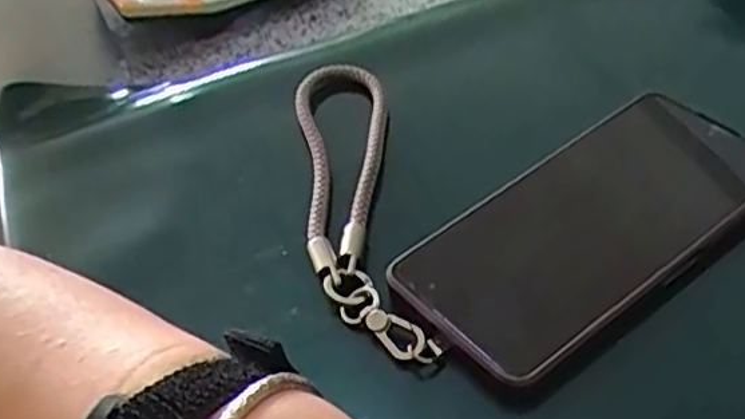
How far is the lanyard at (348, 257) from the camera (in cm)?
34.7
